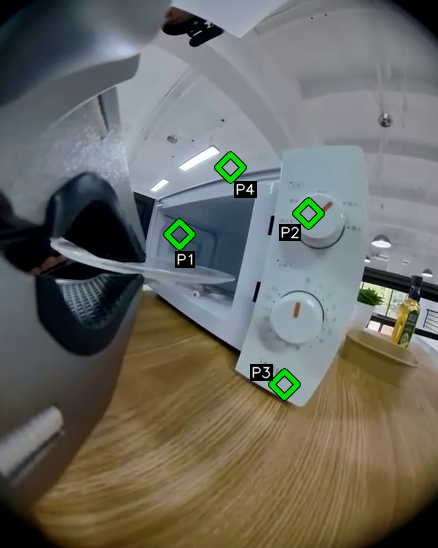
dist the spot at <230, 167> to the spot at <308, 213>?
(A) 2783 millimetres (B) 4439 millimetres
(B)
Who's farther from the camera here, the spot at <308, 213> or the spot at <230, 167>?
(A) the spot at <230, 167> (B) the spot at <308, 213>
(A)
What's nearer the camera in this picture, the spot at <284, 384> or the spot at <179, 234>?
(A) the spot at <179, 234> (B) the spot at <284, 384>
(B)
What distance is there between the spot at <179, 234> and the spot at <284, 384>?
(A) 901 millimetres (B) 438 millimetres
(B)
